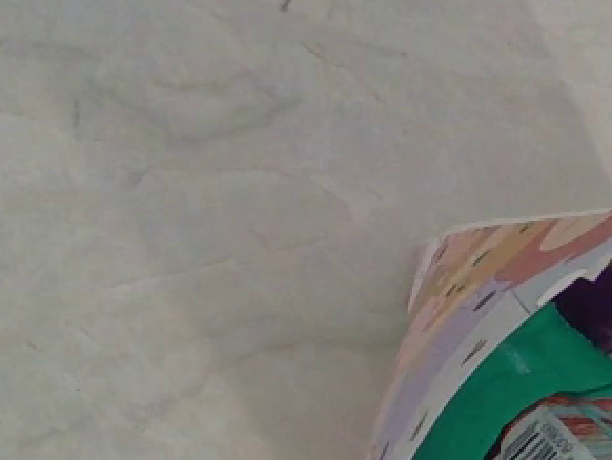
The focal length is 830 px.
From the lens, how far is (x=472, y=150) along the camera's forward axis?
403mm

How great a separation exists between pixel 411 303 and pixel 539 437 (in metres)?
0.215

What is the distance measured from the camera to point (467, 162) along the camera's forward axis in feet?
1.320

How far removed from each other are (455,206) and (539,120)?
6.3cm

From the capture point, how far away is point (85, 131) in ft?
1.312

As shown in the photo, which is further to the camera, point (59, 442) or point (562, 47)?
point (562, 47)

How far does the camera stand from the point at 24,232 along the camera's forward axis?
1.289ft

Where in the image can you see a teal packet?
(516, 377)

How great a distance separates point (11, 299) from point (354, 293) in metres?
0.156

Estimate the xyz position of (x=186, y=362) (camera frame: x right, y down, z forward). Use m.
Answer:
(-0.054, 0.060, 0.387)

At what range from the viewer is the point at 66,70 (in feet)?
1.324

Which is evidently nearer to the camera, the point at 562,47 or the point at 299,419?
the point at 299,419

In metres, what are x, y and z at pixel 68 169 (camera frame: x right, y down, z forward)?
(-0.110, -0.029, 0.397)

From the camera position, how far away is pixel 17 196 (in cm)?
39.5

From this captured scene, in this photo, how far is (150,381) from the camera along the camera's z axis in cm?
38.5

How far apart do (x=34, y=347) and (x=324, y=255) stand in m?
0.137

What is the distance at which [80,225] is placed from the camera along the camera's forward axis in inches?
15.50
